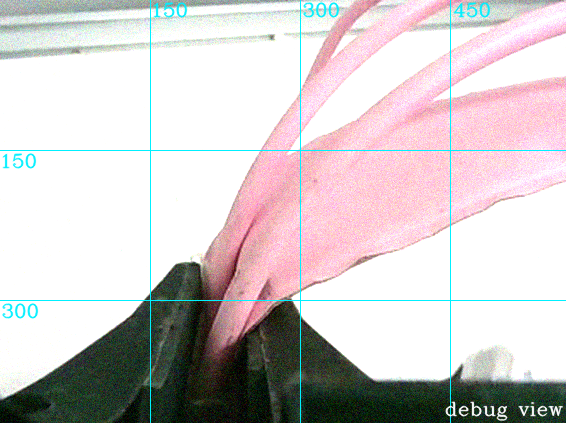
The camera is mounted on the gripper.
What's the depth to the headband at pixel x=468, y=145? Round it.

12 cm

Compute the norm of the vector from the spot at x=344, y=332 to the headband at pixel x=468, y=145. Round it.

52 cm

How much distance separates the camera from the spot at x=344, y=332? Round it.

62 cm

